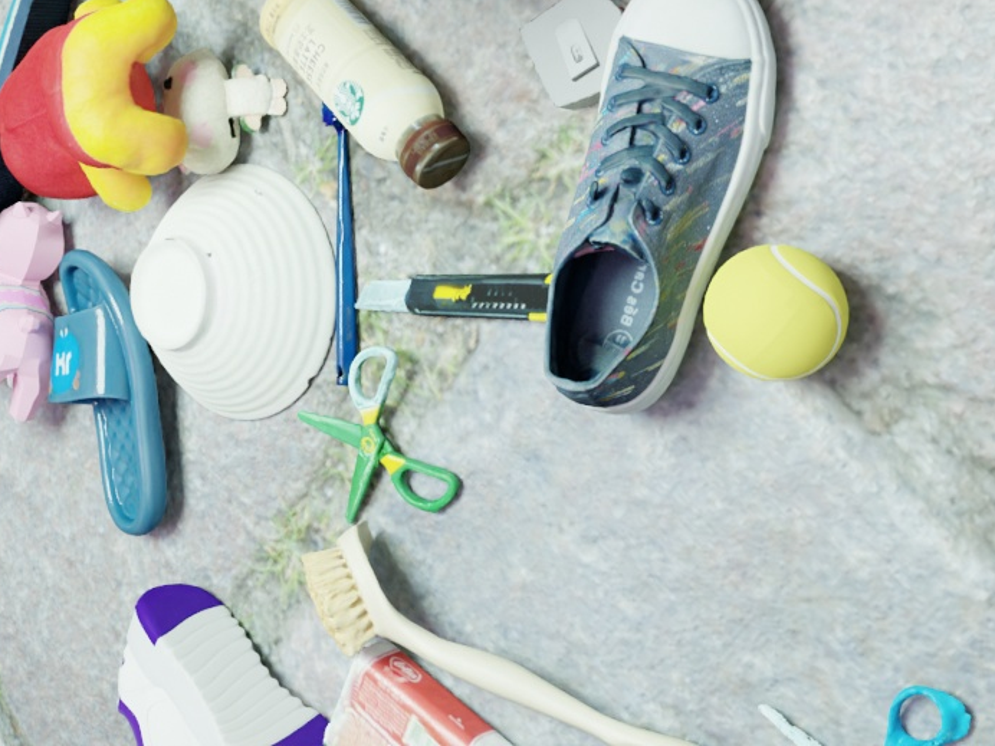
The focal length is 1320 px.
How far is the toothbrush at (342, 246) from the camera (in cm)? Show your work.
Edge pixels: (331, 111), (346, 384)
Actual size across the line of sight ≈ 17.5 cm
Apparent size = sqrt((346 - 331)^2 + (384 - 111)^2) = 273 px
Depth = focal length * actual size / apparent size = 1320 * 17.5 / 273 = 84.6 cm
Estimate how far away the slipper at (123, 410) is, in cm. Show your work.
Edge pixels: (81, 250), (123, 532)
Actual size across the line of sight ≈ 20.6 cm
Apparent size = sqrt((123 - 81)^2 + (532 - 250)^2) = 285 px
Depth = focal length * actual size / apparent size = 1320 * 20.6 / 285 = 95.4 cm
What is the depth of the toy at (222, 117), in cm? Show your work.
Edge pixels: (206, 49), (206, 175)
Actual size across the line of sight ≈ 8.7 cm
Apparent size = 175 - 49 = 126 px
Depth = focal length * actual size / apparent size = 1320 * 8.7 / 126 = 91.1 cm
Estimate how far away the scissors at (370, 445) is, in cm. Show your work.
Edge pixels: (359, 351), (441, 511)
Actual size across the line of sight ≈ 11.1 cm
Apparent size = sqrt((441 - 359)^2 + (511 - 351)^2) = 180 px
Depth = focal length * actual size / apparent size = 1320 * 11.1 / 180 = 81.4 cm
